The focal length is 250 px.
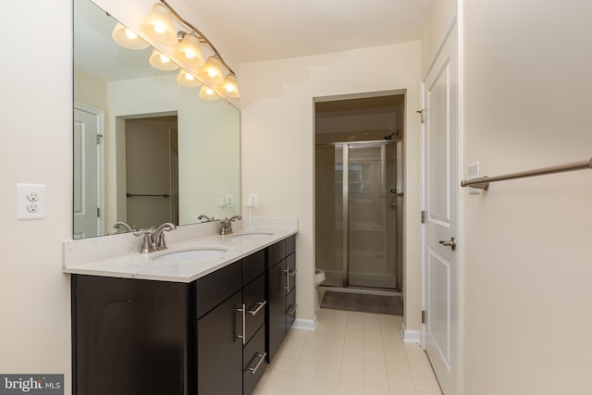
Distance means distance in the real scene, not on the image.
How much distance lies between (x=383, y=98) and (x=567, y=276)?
2.84 m

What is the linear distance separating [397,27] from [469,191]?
141 centimetres

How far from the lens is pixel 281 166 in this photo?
225 centimetres

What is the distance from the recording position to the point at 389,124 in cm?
355

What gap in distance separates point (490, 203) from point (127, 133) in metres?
1.67

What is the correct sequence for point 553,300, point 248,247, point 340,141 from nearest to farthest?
1. point 553,300
2. point 248,247
3. point 340,141

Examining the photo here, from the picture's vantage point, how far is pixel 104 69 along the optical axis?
118 centimetres

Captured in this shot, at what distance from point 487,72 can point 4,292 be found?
1.82 metres

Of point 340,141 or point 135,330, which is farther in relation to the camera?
point 340,141

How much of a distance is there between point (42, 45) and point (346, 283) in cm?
336

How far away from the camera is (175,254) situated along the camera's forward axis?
4.46 ft

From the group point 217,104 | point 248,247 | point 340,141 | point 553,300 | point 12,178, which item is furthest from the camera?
point 340,141

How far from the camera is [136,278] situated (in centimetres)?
90

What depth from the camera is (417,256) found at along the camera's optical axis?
1.98 metres

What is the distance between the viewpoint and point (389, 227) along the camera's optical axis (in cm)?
340

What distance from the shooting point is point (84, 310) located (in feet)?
3.21

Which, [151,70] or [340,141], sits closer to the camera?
[151,70]

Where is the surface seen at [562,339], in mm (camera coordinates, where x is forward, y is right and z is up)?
(589, 617, -329)

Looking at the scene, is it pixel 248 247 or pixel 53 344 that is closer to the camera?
pixel 53 344

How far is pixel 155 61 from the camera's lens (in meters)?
1.45

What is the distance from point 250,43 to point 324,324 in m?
2.46

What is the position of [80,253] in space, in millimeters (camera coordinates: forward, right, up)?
(1023, -863, -226)

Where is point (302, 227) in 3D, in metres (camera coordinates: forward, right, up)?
(2.21, 0.05, -0.26)
